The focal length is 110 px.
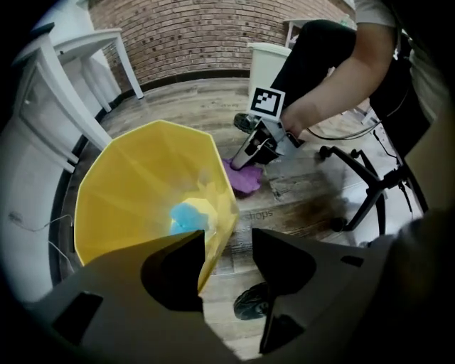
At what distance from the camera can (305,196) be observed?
389 mm

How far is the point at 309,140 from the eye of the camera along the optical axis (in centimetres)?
53.2

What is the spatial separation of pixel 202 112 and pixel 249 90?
0.417 m

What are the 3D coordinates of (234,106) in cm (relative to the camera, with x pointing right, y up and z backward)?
(4.6, 49.3, -64.6)

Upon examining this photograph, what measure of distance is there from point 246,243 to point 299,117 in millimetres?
378

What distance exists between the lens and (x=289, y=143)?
20.6cm

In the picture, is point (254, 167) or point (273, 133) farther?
point (254, 167)

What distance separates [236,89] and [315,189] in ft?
3.244

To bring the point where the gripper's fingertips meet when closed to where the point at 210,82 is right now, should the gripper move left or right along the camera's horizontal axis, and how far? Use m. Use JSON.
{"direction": "left", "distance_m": 0.188}

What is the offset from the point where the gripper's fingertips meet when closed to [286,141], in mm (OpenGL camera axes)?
(117, 136, -96)

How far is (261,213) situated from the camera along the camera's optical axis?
14.26 inches

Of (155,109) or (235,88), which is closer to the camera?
(155,109)

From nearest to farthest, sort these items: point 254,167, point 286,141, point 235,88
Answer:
1. point 286,141
2. point 254,167
3. point 235,88

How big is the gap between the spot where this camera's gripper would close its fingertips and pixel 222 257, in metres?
0.275

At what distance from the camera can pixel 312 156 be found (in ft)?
1.566

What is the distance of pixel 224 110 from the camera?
2.029ft

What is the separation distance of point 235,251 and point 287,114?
40.1 centimetres

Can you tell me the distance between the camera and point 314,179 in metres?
0.421

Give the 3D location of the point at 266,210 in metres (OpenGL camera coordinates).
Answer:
(0.140, -0.111, -0.368)

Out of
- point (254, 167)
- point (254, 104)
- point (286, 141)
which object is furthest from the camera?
point (254, 167)

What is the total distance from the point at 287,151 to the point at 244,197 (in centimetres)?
22.3

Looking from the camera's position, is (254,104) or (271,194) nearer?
(254,104)

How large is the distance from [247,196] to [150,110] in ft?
3.072

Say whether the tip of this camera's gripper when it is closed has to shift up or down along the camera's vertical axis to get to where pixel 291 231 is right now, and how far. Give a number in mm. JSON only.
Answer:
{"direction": "down", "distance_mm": 136}

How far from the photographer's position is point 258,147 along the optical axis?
0.217m

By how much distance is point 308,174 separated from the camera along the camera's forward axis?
432mm

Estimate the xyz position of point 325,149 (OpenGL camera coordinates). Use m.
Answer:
(0.526, 0.165, -0.448)
